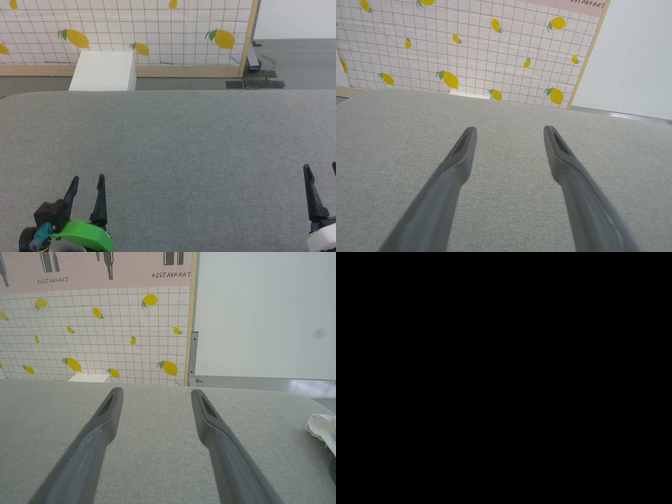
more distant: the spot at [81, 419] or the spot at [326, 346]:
The spot at [326, 346]
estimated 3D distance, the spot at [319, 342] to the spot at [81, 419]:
128.4 cm
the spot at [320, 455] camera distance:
27.9 cm
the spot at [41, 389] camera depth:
44.4 cm
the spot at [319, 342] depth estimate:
103.6 cm
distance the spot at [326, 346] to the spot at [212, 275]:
77.4 cm
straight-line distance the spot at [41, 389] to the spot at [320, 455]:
61.8 cm
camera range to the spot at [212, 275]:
91.5 cm
